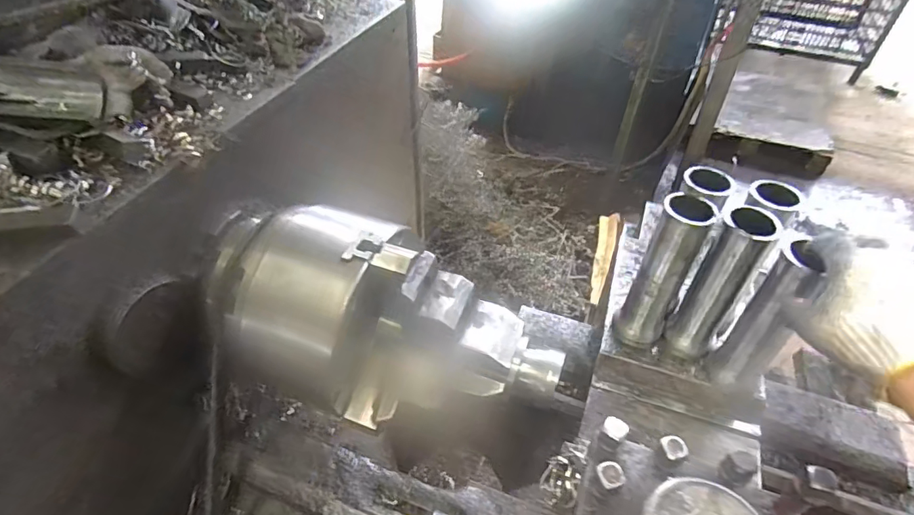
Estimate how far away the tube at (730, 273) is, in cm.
55.3
